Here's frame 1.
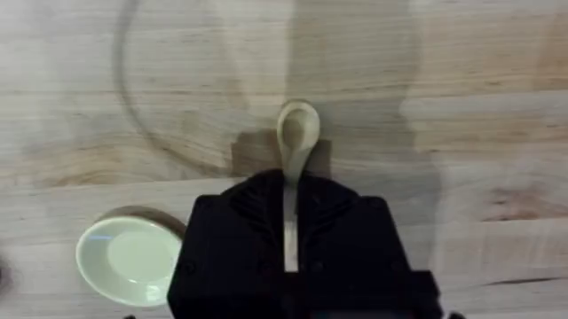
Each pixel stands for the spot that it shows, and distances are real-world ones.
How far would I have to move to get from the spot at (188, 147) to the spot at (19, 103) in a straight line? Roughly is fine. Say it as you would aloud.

ninety-eight millimetres

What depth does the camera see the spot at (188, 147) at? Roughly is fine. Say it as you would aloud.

one hundred ninety-eight millimetres

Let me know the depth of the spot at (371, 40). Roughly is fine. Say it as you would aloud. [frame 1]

one hundred seventy-four millimetres

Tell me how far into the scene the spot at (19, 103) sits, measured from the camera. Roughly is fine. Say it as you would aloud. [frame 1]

one hundred eighty-six millimetres

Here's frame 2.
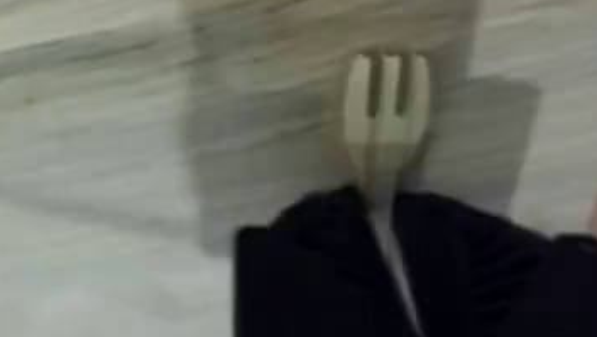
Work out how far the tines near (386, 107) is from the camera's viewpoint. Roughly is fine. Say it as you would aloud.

one hundred ninety-one millimetres

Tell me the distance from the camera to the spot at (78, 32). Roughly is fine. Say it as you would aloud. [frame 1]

one hundred seventy millimetres

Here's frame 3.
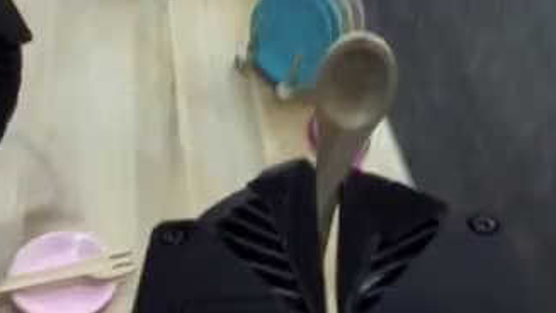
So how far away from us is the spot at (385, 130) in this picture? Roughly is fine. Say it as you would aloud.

seven hundred seventy-three millimetres

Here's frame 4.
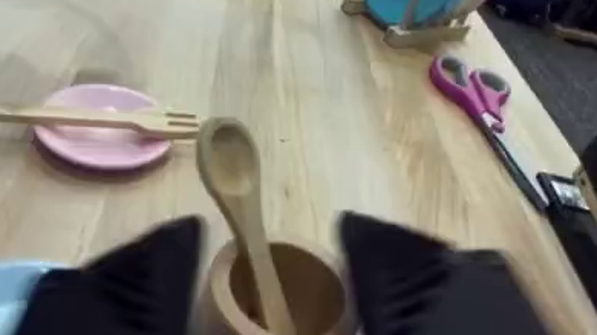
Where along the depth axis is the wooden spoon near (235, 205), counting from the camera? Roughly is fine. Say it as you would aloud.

two hundred fourteen millimetres

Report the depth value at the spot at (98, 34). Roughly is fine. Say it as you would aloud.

four hundred eighteen millimetres

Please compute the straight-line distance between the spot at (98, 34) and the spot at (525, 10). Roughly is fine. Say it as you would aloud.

three thousand seven hundred one millimetres

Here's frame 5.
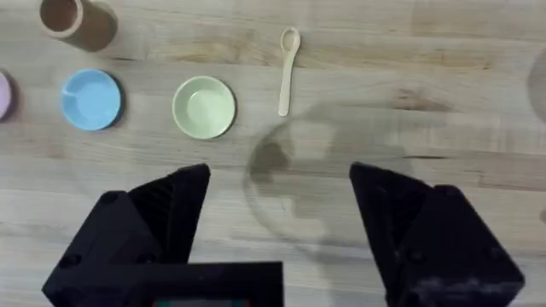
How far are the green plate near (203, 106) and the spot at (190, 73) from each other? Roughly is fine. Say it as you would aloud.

forty-five millimetres

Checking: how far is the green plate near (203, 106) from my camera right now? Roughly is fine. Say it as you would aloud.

three hundred ninety-eight millimetres

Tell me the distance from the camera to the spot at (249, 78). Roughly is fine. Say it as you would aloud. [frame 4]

four hundred thirty millimetres

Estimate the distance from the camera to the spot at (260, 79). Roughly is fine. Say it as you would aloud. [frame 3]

seven hundred sixty-three millimetres

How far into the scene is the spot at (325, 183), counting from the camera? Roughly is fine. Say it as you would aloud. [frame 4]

three hundred fifty-eight millimetres

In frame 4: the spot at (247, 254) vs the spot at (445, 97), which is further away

the spot at (445, 97)

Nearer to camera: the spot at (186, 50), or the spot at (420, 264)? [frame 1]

the spot at (186, 50)

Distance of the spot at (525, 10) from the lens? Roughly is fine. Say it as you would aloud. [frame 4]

three thousand six hundred forty-one millimetres

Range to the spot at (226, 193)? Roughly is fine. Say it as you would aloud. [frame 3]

six hundred twenty-four millimetres

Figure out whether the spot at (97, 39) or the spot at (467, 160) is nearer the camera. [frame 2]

the spot at (97, 39)

